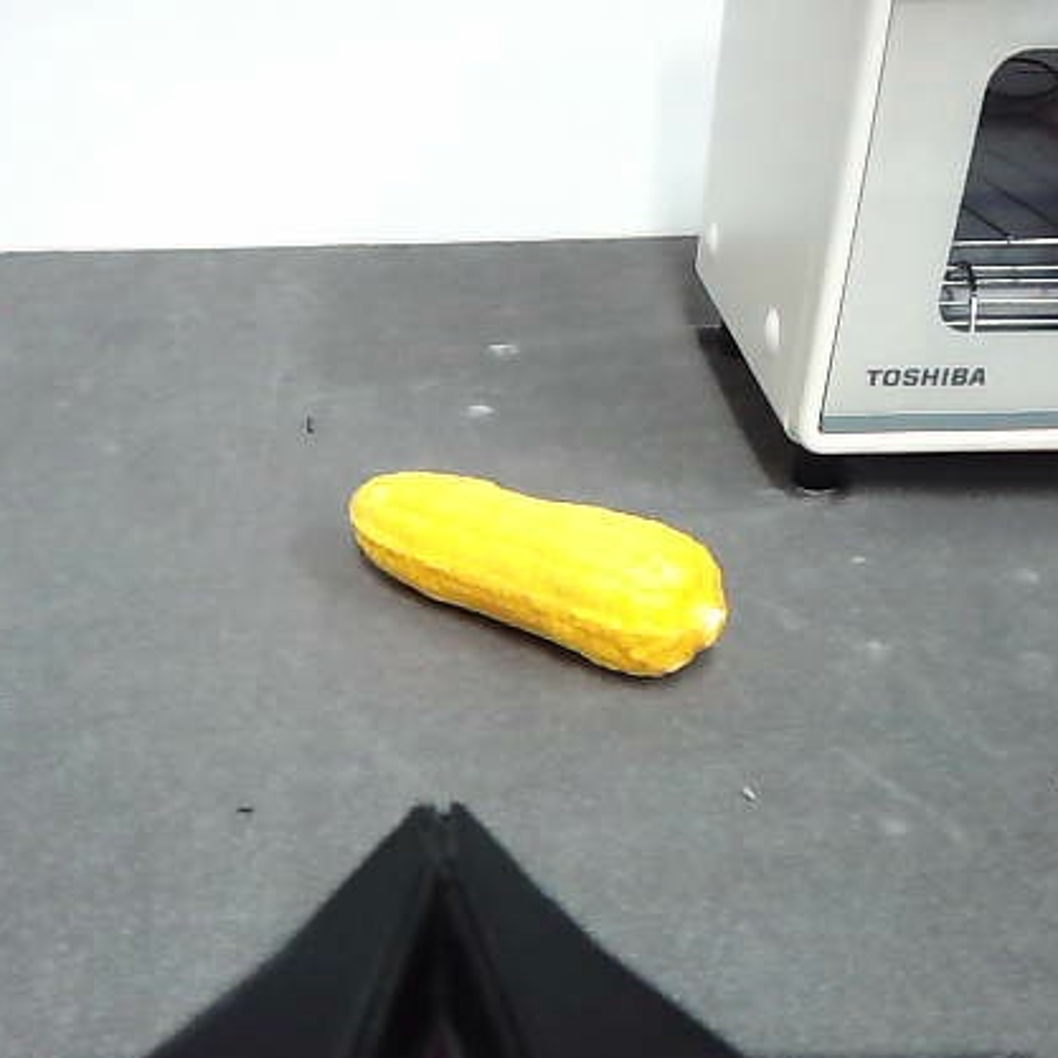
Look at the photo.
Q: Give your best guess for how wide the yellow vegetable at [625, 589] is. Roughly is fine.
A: The yellow vegetable at [625, 589]: about 4 centimetres.
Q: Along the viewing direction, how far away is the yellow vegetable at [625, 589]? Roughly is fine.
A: It's about 33 centimetres away.
